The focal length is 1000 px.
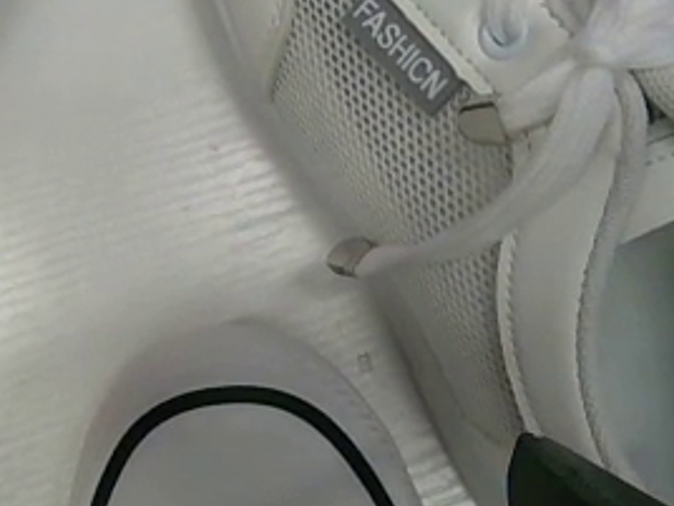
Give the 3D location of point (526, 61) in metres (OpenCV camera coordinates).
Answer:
(0.033, -0.033, 0.182)

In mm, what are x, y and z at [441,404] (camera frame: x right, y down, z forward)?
(24, 36, 235)

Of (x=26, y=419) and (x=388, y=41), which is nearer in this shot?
(x=388, y=41)

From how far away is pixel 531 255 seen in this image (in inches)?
7.24

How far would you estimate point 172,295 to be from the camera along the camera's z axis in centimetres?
24.2

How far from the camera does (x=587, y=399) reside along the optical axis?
0.606ft

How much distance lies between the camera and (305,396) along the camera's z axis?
20.4 cm

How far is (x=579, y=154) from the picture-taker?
0.171 metres

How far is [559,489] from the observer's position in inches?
4.98

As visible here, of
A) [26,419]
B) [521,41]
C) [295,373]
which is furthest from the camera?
[26,419]

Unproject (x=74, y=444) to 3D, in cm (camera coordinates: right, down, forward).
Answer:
(-6.4, 4.7, 23.7)

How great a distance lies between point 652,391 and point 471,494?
52mm

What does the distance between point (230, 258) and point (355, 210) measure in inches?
1.79

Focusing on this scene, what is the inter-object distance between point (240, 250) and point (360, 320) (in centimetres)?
3.5

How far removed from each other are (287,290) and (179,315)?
0.090 feet

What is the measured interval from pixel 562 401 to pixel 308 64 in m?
0.084

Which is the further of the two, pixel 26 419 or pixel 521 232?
pixel 26 419

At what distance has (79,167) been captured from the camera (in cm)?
23.9

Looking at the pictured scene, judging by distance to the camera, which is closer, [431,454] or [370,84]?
[370,84]

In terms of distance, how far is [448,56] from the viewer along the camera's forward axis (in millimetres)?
189

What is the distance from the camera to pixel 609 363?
0.824ft

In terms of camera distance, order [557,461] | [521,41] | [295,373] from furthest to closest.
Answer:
[295,373] → [521,41] → [557,461]
